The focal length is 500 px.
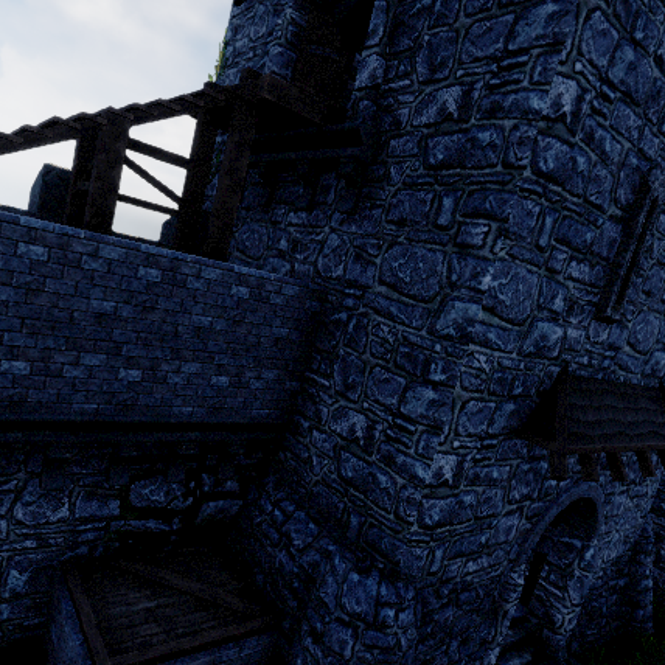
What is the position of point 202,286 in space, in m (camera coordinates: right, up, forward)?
(-1.98, 0.68, 7.38)

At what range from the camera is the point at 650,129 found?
8.10 m

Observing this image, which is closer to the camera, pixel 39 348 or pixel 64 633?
pixel 39 348

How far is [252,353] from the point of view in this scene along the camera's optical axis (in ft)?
27.1

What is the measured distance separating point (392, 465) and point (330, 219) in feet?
14.6

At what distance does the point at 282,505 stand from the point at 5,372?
5009 mm

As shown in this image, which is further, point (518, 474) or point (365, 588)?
point (518, 474)

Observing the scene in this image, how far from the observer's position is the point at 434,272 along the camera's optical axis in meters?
7.27

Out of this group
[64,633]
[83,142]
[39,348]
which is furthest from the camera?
[83,142]

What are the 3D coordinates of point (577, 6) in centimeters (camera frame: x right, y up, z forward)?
(284, 382, 643)

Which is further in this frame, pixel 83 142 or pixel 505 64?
pixel 83 142

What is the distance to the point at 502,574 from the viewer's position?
9106 mm

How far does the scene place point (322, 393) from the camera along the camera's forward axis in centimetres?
868

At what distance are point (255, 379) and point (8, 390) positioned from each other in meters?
3.75

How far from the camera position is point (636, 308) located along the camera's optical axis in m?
9.54

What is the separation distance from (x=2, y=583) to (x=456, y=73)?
33.1 feet

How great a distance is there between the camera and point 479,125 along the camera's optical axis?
7.05 m

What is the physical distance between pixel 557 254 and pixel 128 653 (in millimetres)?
8049

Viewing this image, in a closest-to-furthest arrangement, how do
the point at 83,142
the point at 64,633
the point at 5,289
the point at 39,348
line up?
the point at 5,289, the point at 39,348, the point at 64,633, the point at 83,142

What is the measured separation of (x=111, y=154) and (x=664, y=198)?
865 cm

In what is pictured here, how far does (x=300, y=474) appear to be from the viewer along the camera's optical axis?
348 inches

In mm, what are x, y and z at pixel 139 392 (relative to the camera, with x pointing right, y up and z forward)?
(-2896, -904, 7114)

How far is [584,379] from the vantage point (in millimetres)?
8946
